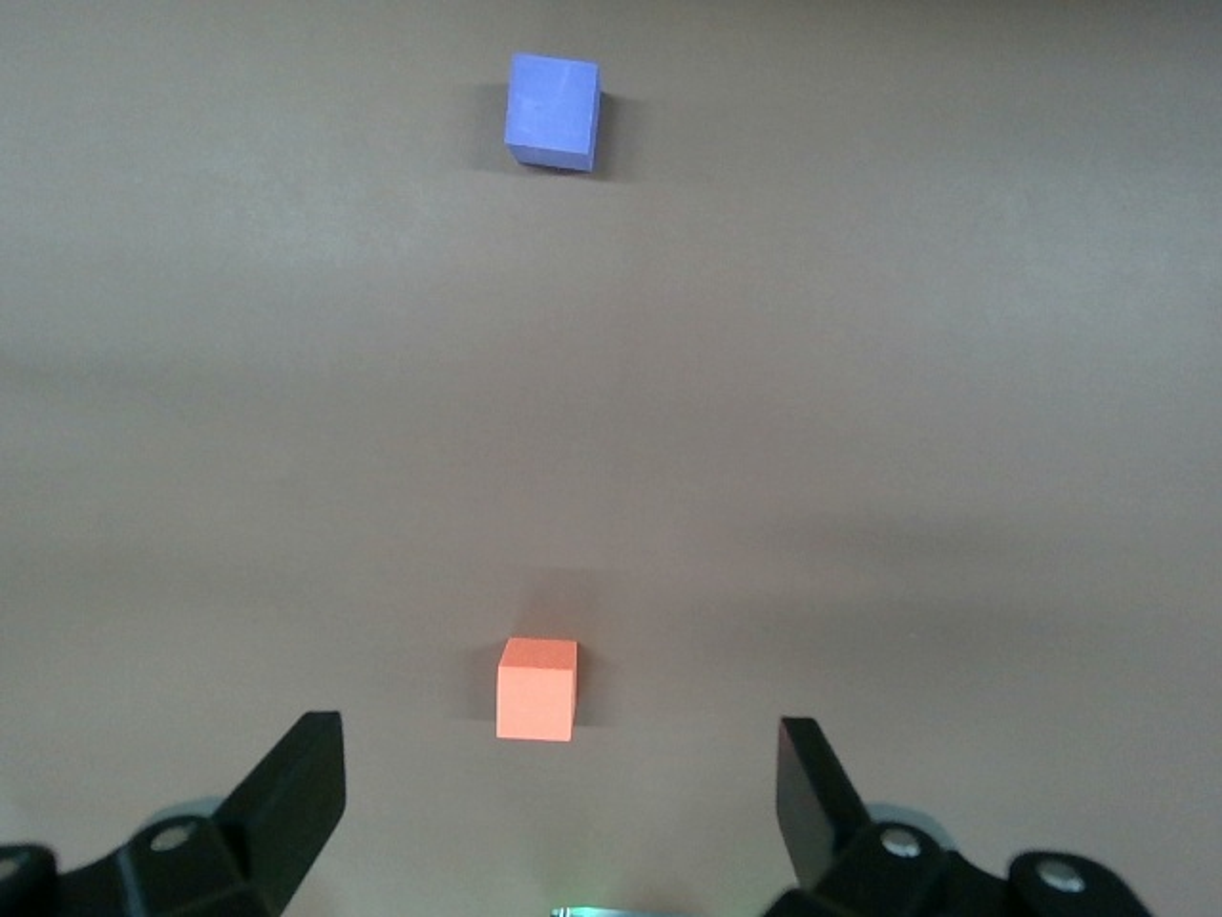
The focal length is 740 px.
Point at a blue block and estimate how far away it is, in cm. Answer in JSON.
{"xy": [554, 90], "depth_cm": 50.5}
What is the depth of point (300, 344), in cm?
60.0
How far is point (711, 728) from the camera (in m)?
0.664
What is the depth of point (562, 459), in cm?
61.8
